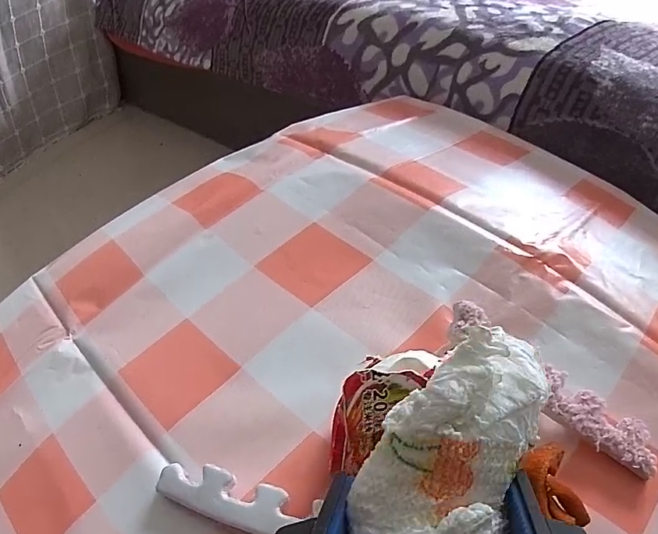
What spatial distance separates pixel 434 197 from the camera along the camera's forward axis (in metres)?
0.352

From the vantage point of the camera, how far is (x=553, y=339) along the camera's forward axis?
262 mm

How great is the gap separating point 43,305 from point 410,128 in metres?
0.352

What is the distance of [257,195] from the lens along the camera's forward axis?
37.3cm

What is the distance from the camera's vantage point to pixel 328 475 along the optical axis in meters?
0.216

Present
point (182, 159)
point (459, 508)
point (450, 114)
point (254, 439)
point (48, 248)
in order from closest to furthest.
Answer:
point (459, 508) → point (254, 439) → point (450, 114) → point (48, 248) → point (182, 159)

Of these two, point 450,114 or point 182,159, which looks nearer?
point 450,114

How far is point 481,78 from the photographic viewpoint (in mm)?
480

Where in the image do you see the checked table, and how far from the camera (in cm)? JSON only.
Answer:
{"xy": [222, 289], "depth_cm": 30.6}

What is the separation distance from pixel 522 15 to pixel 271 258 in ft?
1.473

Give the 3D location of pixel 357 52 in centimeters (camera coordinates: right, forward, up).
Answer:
(2.4, 58.0, 27.9)

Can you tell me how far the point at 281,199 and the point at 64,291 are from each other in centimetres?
17.7

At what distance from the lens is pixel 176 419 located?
242mm

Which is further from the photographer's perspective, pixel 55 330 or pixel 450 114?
pixel 450 114

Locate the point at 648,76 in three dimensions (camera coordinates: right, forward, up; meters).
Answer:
(0.317, 0.404, 0.226)

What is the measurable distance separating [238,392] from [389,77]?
44.6cm

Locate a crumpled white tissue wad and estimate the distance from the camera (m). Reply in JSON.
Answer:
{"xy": [449, 476], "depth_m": 0.091}

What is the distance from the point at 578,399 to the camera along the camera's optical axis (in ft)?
0.729

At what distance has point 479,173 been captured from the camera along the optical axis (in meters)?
0.386
